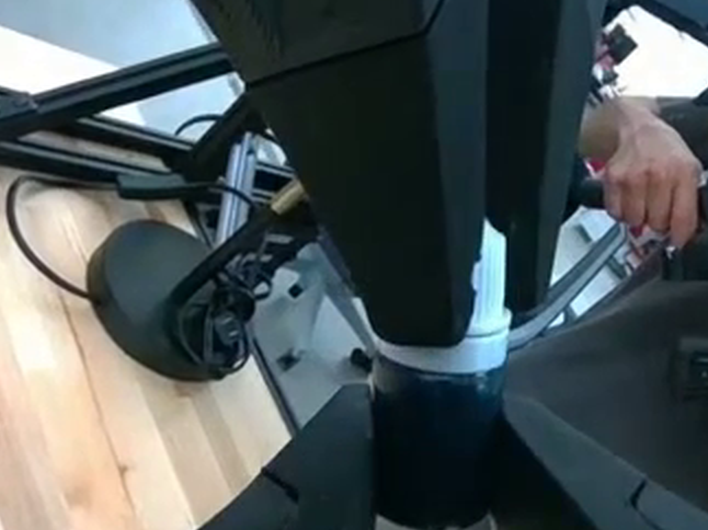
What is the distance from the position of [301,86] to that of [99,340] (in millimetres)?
510

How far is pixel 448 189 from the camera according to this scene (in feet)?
0.247

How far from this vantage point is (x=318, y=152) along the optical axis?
0.081m

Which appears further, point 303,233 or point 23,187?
point 303,233

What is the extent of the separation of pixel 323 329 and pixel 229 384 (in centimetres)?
184.4

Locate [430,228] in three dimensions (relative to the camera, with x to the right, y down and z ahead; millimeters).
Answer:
(8, -4, 77)

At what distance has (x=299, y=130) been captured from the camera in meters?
0.081

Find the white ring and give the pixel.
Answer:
(472, 355)

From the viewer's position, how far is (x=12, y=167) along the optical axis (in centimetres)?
58.7

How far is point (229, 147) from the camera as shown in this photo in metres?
0.696

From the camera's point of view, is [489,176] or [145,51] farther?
[145,51]

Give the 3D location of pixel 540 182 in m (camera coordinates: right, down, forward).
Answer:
(0.024, -0.010, 0.090)

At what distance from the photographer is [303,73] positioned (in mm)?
77

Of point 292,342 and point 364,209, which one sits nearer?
point 364,209

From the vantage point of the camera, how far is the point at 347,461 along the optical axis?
77 millimetres

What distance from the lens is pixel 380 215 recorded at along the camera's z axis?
0.080 m

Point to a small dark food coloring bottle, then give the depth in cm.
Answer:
(437, 441), 8.9 cm

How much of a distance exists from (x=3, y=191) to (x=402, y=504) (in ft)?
1.830

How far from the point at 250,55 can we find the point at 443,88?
0.076 feet
